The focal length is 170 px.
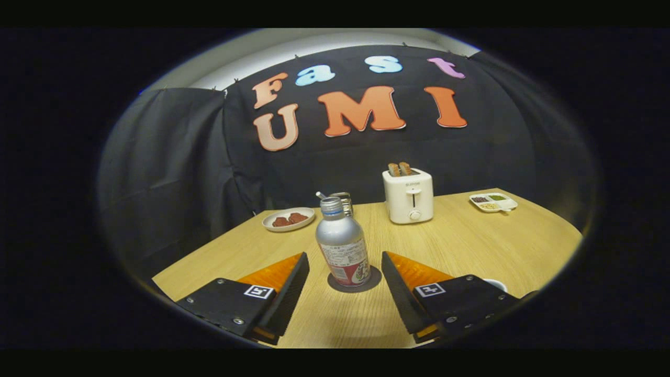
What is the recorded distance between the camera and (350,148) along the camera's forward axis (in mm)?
832

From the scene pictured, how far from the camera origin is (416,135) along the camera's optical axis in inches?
27.24

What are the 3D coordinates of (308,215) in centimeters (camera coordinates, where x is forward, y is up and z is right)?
(67.2, -9.1, -12.3)

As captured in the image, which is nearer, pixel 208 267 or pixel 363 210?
pixel 208 267

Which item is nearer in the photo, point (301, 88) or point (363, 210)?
point (363, 210)

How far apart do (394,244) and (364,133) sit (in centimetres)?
62.5

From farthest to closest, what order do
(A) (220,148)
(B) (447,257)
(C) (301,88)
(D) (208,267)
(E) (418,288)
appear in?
(A) (220,148), (C) (301,88), (D) (208,267), (B) (447,257), (E) (418,288)

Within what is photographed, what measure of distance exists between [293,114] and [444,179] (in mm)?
915

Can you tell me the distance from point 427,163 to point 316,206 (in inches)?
26.55

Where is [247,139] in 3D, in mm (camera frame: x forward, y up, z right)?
(1058, 473, -670)

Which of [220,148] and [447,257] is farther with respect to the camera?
[220,148]

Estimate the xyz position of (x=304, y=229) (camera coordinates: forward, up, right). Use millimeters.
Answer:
(572, -132, -119)

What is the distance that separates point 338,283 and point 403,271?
213mm

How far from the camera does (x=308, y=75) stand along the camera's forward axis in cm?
75.8

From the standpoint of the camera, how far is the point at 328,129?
2.746ft

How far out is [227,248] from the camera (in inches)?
18.58

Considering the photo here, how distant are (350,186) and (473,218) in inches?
24.78

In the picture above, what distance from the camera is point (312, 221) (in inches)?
24.78

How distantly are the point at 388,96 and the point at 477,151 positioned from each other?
0.53 meters

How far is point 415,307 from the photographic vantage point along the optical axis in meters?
0.06

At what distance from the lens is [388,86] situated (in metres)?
0.65

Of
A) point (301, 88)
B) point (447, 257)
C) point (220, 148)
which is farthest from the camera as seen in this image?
point (220, 148)

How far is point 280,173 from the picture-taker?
41.17 inches
